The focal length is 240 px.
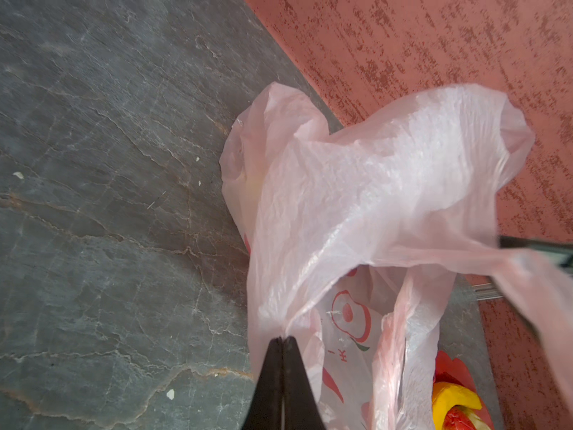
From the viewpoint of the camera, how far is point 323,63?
0.531 m

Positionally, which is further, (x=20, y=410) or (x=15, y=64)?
(x=15, y=64)

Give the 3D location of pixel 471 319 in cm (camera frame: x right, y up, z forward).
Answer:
(51.8, -27.4, 69.0)

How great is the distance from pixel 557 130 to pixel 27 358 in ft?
2.644

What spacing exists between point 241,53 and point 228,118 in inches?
5.92

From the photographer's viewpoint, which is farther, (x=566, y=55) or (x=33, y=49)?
(x=566, y=55)

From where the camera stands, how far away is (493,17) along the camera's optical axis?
1.336ft

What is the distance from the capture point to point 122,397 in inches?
6.65

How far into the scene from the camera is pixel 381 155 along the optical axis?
0.379ft

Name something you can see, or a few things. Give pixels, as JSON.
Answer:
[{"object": "stretched loop handle", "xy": [273, 309]}]

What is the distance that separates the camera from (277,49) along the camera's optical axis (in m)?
0.498

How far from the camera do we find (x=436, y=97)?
139mm

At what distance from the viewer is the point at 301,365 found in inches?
3.10

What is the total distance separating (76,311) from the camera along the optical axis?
168 mm

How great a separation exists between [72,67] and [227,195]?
180mm

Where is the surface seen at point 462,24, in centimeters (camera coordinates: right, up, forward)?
(30.6, 30.9, 42.4)

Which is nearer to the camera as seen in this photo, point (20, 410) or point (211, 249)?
point (20, 410)

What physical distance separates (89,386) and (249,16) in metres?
0.567
